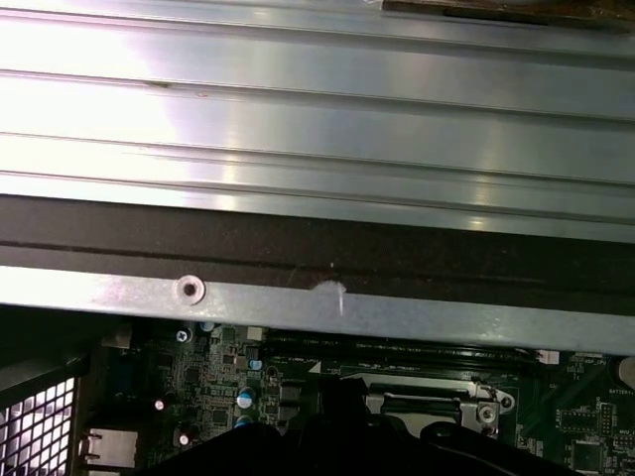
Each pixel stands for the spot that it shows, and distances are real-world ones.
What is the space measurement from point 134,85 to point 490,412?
279 mm

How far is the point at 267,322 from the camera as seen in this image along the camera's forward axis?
65mm

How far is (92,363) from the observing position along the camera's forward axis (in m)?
0.184

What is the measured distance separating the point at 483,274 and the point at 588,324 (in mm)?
20

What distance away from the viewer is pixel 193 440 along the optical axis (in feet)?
0.680

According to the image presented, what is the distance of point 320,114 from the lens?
0.241 m

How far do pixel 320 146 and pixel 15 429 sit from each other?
7.73 inches

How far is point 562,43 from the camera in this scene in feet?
0.789

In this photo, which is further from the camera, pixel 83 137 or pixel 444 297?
pixel 83 137

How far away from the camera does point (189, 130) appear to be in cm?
24.2

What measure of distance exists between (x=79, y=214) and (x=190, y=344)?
162 millimetres

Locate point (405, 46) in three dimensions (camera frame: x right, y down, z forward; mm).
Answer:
(54, -123, 242)

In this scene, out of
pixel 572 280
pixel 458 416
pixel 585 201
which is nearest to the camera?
pixel 572 280

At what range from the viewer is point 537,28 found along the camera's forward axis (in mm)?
241

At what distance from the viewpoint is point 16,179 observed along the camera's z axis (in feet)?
0.780

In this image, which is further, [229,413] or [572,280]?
[229,413]

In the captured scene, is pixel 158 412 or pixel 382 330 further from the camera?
pixel 158 412

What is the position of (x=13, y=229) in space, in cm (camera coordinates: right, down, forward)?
(-5.1, -0.2, 6.4)

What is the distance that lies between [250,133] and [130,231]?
0.189 meters

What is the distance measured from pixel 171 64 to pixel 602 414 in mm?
319

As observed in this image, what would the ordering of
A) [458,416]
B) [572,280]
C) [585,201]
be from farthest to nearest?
[585,201] → [458,416] → [572,280]

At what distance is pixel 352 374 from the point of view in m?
0.209

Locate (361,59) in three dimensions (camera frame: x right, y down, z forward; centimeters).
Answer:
(2.7, -11.4, 24.2)
